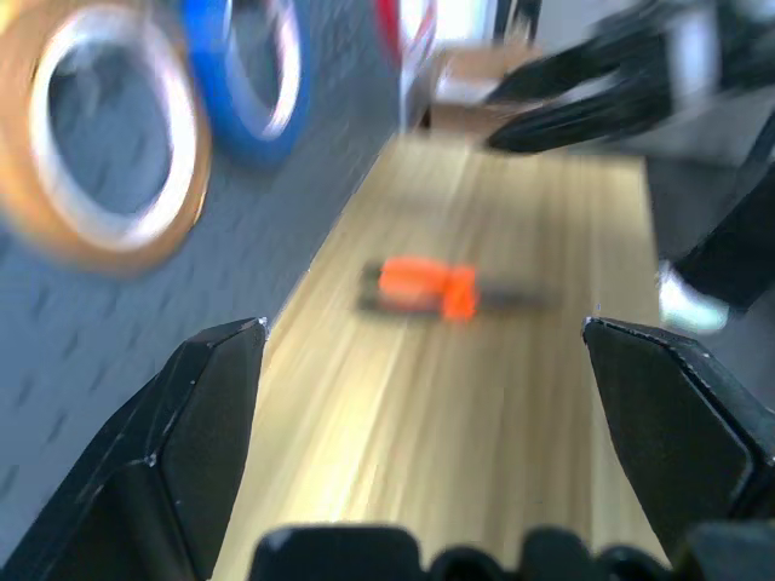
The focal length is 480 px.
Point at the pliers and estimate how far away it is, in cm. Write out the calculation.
Pixel: (409, 285)
Endpoints: (361, 279), (547, 303)
Size in the image = √((547 − 361)² + (303 − 279)²) = 188 px
Physical size ≈ 15.0 cm
Distance from the camera = focal length × physical size ÷ size in the image = 480 × 15.0 ÷ 188 = 38.3 cm
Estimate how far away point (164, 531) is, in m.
0.063
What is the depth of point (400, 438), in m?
0.298
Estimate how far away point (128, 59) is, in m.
0.182
